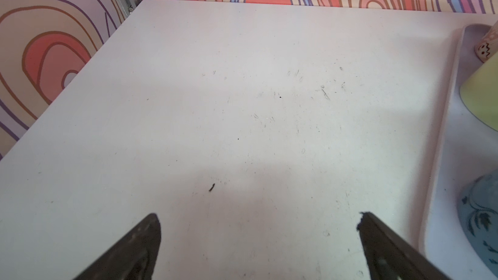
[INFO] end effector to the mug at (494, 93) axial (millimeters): 120
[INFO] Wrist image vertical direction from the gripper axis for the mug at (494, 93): up
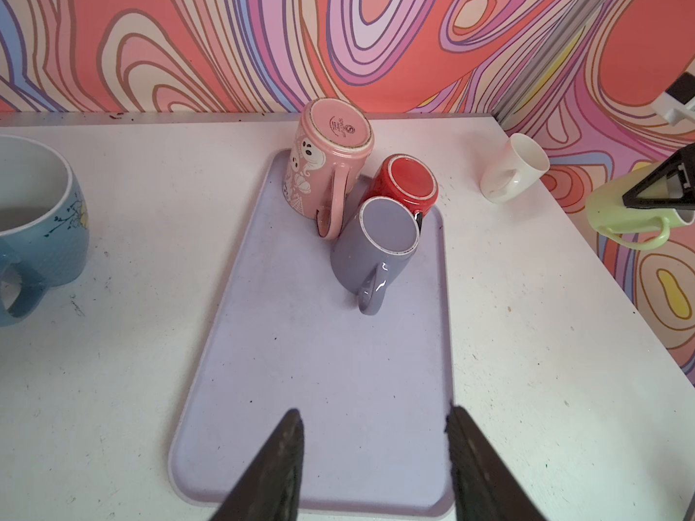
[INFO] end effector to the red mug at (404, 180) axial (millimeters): 336
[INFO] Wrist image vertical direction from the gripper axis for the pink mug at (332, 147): up
